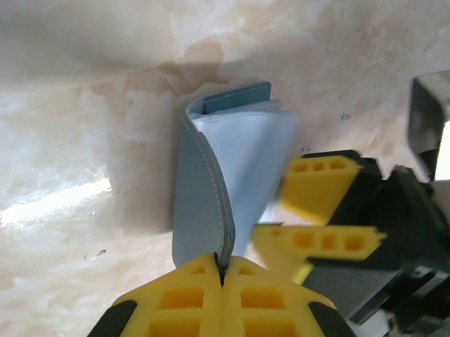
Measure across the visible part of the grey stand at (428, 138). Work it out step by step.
True size ≈ 4.9 cm
Edges: (428, 74), (428, 177)
Size in pixels = 177 − 74 = 103 px
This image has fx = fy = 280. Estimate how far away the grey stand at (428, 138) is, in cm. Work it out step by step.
Distance = focal length × true size ÷ size in pixels = 280 × 4.9 ÷ 103 = 13.3 cm
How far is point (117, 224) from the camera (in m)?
0.173
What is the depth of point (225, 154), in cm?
15.5
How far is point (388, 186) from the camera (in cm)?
17.0
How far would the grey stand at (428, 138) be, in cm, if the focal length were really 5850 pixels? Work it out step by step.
Distance = focal length × true size ÷ size in pixels = 5850 × 4.9 ÷ 103 = 278.3 cm
